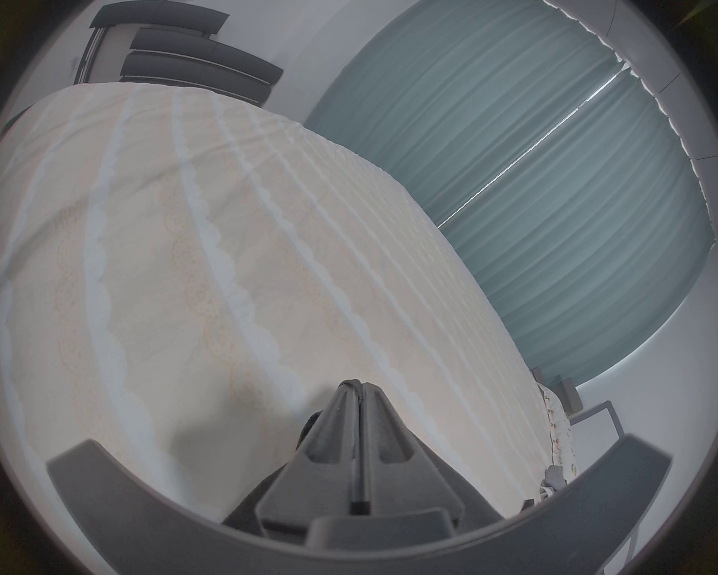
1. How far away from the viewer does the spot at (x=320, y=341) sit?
13 cm.
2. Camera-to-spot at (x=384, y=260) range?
28 cm.
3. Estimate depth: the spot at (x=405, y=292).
27 cm.
